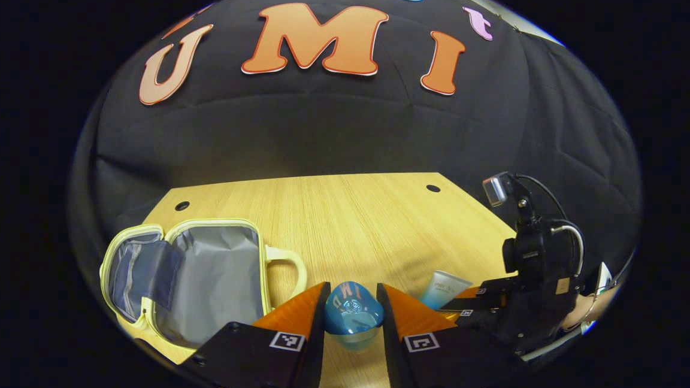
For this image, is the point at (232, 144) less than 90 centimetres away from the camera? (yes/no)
yes
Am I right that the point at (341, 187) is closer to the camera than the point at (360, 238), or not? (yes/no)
no
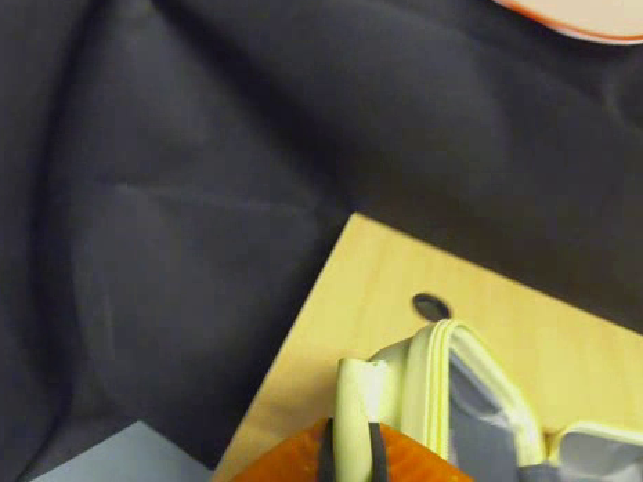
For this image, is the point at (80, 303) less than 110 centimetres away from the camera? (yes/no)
yes
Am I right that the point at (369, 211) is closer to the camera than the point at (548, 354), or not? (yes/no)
no
